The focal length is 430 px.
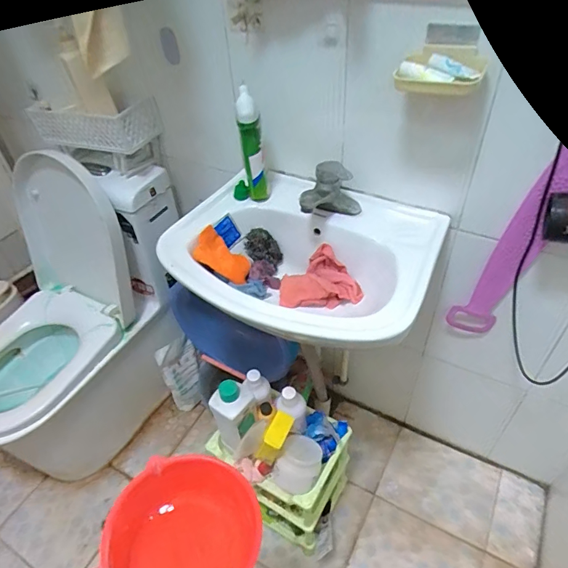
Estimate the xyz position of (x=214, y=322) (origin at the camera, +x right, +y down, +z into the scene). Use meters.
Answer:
(-0.209, 0.115, 1.298)

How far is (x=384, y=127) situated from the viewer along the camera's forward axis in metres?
0.826

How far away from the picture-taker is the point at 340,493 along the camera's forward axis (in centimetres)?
121.9

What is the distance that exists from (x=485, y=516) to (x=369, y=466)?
0.326 metres

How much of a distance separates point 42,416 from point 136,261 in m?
0.443

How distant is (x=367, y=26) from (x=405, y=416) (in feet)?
3.530

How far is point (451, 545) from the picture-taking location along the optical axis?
3.728 ft

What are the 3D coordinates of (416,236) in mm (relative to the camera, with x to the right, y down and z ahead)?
(251, -90, 820)

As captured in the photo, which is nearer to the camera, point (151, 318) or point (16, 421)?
point (16, 421)

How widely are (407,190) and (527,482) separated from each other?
36.91 inches

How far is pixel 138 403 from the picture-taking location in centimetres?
133.3

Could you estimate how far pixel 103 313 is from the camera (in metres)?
1.215

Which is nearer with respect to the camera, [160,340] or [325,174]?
[325,174]

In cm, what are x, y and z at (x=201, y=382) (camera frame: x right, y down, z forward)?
(-27.4, 32.7, 143.7)

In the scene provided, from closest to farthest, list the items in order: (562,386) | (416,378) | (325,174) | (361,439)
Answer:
(325,174), (562,386), (416,378), (361,439)

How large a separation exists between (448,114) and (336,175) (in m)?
0.221

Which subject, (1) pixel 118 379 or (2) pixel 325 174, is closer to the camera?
(2) pixel 325 174

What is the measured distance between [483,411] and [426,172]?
69.4 centimetres

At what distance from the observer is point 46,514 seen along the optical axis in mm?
1248

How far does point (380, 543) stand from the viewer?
1.152m

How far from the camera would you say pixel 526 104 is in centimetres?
70.7

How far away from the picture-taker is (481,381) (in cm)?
110.1

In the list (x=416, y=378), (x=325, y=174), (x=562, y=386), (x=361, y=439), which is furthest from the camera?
(x=361, y=439)
